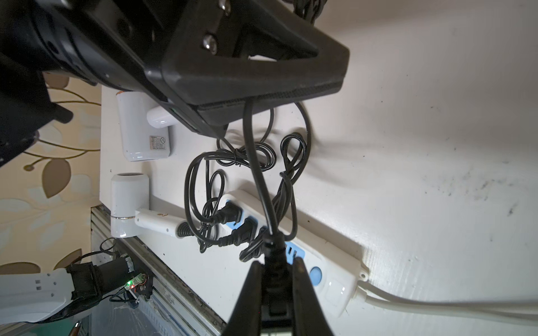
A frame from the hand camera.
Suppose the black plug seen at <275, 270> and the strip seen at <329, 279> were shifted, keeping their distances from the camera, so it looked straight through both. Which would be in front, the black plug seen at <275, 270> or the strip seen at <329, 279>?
The black plug.
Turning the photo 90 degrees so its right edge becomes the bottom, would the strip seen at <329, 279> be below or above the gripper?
Below.
